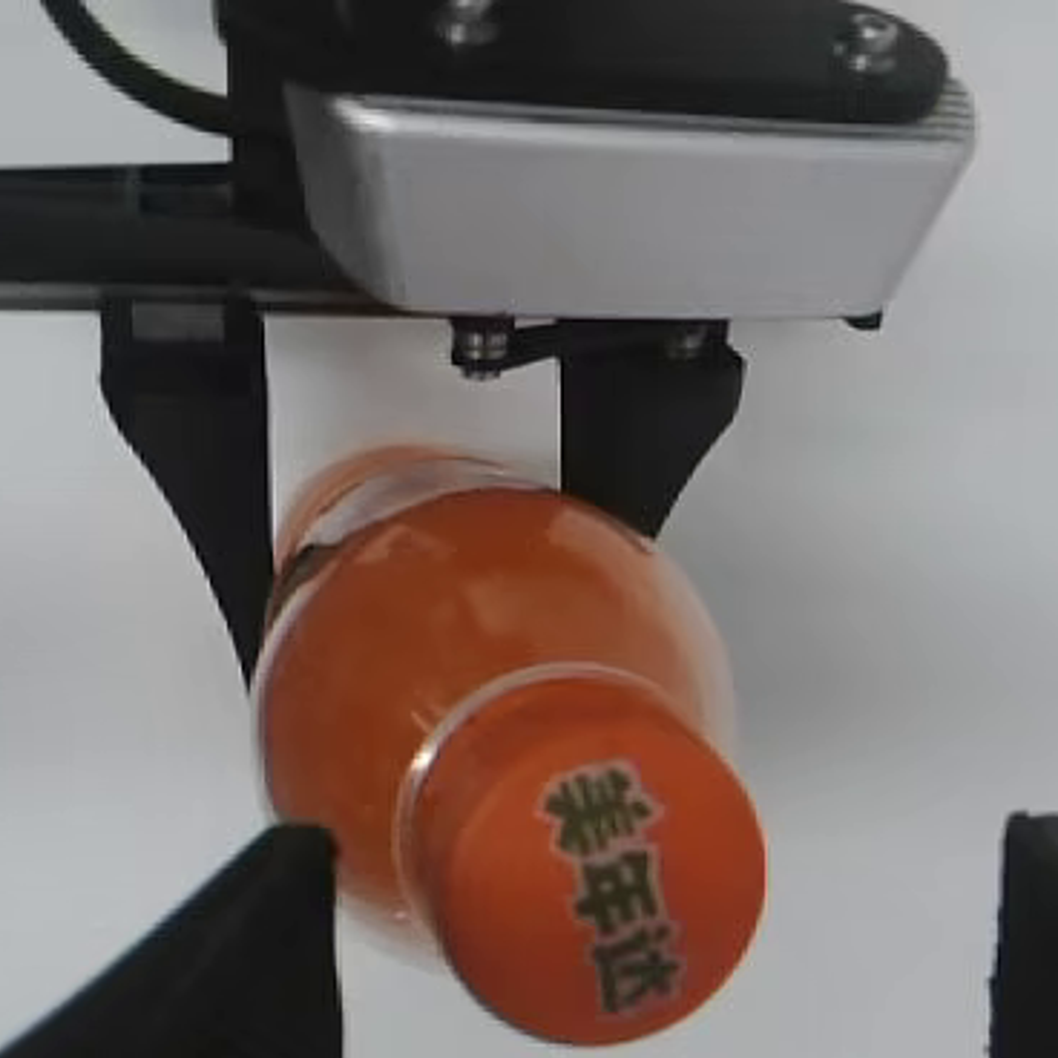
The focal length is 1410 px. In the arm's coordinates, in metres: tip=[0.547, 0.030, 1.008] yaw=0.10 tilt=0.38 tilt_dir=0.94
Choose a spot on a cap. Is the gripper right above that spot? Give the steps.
Cap: pixel (608, 895)
Spot straight below the gripper: (680, 933)
Gap right in the picture ~ -0.007 m
Gap up in the picture ~ 0.005 m
Picture right, in the arm's axes = (cos(yaw), sin(yaw)) = (cos(0.10), sin(0.10)) = (0.995, 0.100)
Picture up, in the arm's axes = (-sin(yaw), cos(yaw)) = (-0.100, 0.995)
Move = gap right * picture right + gap up * picture up = -0.007 * (0.995, 0.100) + 0.005 * (-0.100, 0.995) = (-0.007, 0.004) m
Goal = tip + move = (0.547, 0.030) + (-0.007, 0.004) = (0.540, 0.034) m
Length of the move = sqrt((-0.007)**2 + 0.004**2) = 0.008 m
Lined up (within 0.02 m)? 0.008 < 0.02, so yes
